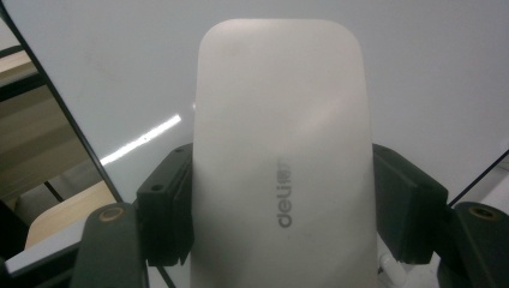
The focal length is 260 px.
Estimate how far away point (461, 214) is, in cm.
6.2
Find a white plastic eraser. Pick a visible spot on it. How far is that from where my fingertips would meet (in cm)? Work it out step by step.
Where the fingertips would meet: pixel (276, 161), depth: about 11.4 cm
White plastic eraser: pixel (283, 189), depth: about 8.7 cm
Ahead = object depth - fingertip depth = 8.7 - 11.4 = -2.7 cm
Right of the fingertips: about 0.0 cm
Down from the fingertips: about 0.7 cm
Total distance = sqrt(ahead^2 + right^2 + down^2) = sqrt((-2.7)^2 + 0.0^2 + 0.7^2) = 2.8 cm
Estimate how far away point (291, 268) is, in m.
0.083
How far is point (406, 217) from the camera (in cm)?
7.1
